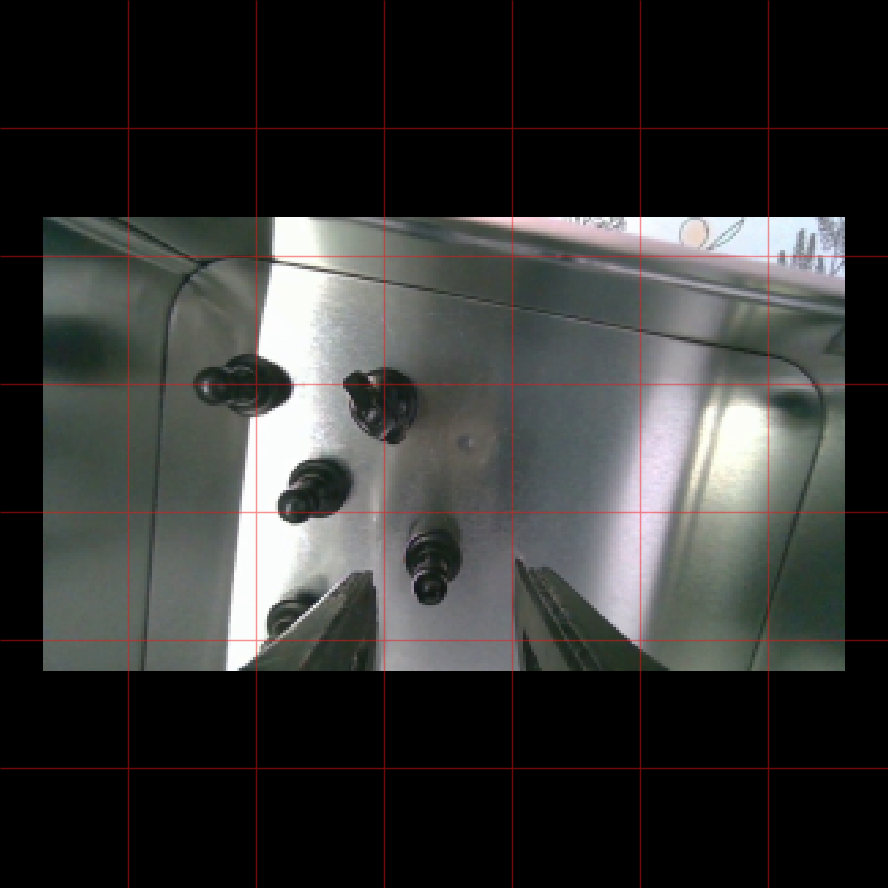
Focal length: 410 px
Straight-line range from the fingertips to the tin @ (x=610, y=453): 0.057 metres.
